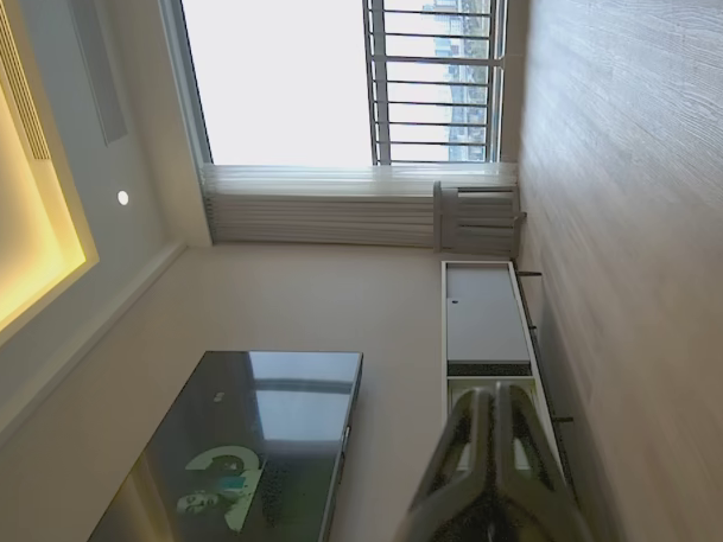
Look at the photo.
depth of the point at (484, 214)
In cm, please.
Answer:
356.8 centimetres.
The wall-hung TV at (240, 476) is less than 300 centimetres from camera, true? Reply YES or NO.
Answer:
YES.
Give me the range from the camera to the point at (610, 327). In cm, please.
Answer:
166.7 centimetres.
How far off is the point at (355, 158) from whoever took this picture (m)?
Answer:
3.963 metres.
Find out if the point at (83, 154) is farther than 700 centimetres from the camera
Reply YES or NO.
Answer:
NO.
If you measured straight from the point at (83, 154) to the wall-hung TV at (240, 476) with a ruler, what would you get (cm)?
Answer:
196.0 centimetres.
